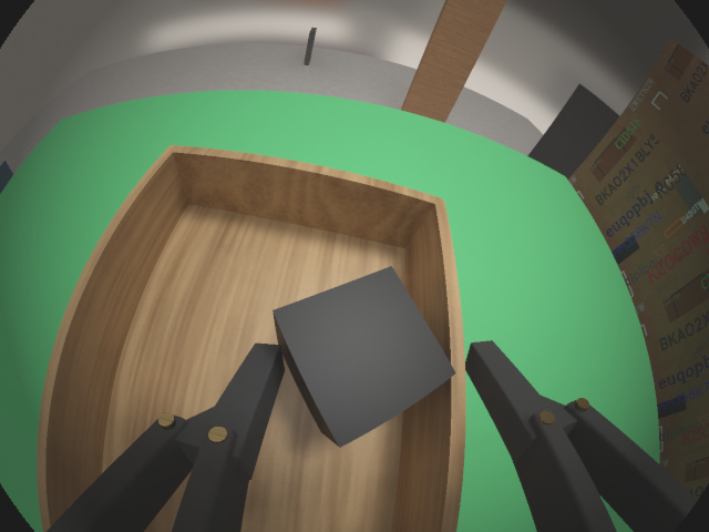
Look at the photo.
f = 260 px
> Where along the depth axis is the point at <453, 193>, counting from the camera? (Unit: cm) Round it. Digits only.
20
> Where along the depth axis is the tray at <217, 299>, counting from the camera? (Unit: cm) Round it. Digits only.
11
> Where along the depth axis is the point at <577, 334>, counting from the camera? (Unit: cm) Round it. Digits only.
16
